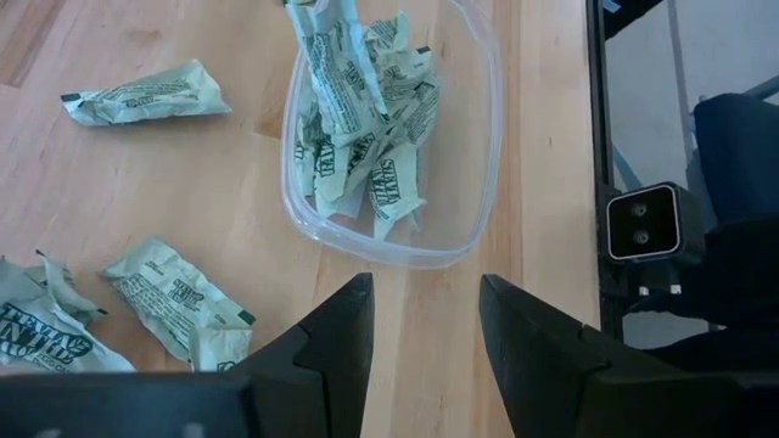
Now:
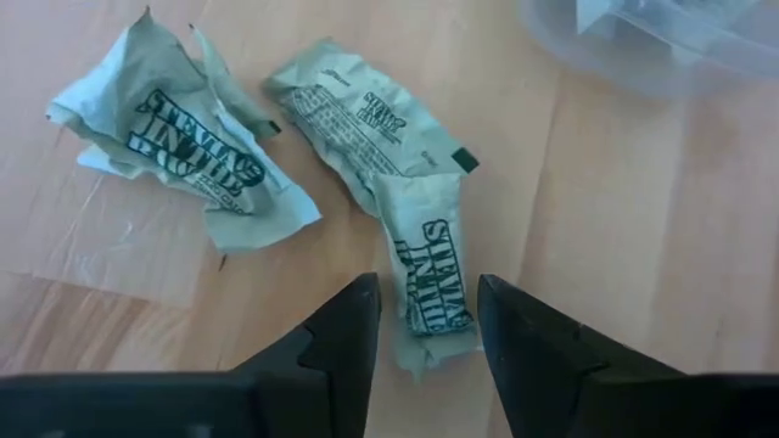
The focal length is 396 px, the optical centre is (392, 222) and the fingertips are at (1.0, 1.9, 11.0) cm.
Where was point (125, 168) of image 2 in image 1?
out of view
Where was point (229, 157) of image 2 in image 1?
[63, 339]
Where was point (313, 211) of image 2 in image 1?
[131, 366]
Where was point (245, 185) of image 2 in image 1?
[75, 356]
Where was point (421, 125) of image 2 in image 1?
[215, 298]
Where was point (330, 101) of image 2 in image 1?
[148, 287]
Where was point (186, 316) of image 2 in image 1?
out of view
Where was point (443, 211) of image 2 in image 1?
[233, 355]
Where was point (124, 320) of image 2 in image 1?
out of view
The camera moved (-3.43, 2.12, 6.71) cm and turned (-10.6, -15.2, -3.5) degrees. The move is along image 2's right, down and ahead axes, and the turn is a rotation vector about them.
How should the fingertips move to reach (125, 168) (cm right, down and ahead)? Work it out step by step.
Same point in image 1: out of view, so can't triangulate
Depth ≈ 9.0 cm
Right of the camera ≈ -6.2 cm
Down from the camera ≈ -1.3 cm
From the fingertips = (right, down, depth) − fingertips = (-6.2, -1.3, 9.0) − (1.0, 1.9, 11.0) = (-7.2, -3.2, -2.0) cm
Between the fingers? no
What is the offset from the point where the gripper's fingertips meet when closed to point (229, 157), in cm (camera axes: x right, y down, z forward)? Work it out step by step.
Same point in image 1: (63, 339)
Lens distortion: small
Corrected for the turn = (63, 339) rotated by (10.6, 15.2, 3.5) degrees = (215, 237)
Shift in y = 237 − 157 = 80 px
Pixels from centre = 237 − 222 = 15 px
Depth = (focal length × move down − pixels from centre × move ahead) ÷ shift = (396 × 2.12 − 15 × 6.71) ÷ 80 = (839.52 − 100.65) ÷ 80 = 738.87 ÷ 80 = 9.2 cm
Right of the camera = (x − centre x) × depth ÷ focal length = (229 − 392) × 9.2 ÷ 396 = -3.8 cm
Down from the camera = (y − centre y) × depth ÷ focal length = (157 − 222) × 9.2 ÷ 396 = -1.5 cm
From the fingertips = (right, down, depth) − fingertips = (-3.8, -1.5, 9.2) − (1.0, 1.9, 11.0) = (-4.8, -3.4, -1.8) cm
Between the fingers? no
